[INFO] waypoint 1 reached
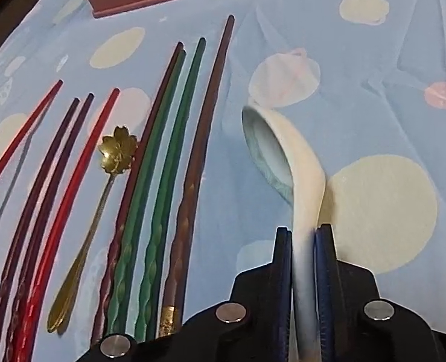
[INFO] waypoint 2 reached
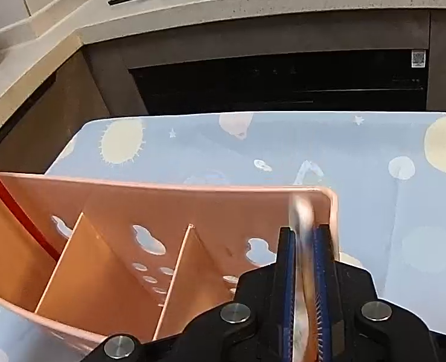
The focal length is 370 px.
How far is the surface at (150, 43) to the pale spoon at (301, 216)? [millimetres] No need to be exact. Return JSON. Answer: {"value_mm": 643}
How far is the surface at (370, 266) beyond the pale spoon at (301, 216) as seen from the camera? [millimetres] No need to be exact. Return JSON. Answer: {"value_mm": 121}
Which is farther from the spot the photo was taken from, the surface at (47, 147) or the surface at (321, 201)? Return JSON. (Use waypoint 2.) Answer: {"value": "surface at (47, 147)"}
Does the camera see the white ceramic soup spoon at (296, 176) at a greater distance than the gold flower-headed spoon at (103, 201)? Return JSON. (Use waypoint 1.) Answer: {"value": false}
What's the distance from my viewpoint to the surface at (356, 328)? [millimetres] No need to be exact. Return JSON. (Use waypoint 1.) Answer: {"value_mm": 69}
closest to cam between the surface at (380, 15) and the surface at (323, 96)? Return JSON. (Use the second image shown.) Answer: {"value": "surface at (380, 15)"}
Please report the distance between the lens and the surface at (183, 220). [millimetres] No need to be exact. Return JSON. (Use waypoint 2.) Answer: {"value_mm": 158}
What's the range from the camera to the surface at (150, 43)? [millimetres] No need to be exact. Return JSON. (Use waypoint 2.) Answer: {"value_mm": 681}
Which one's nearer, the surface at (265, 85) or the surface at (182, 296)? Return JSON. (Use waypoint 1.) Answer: {"value": "surface at (182, 296)"}
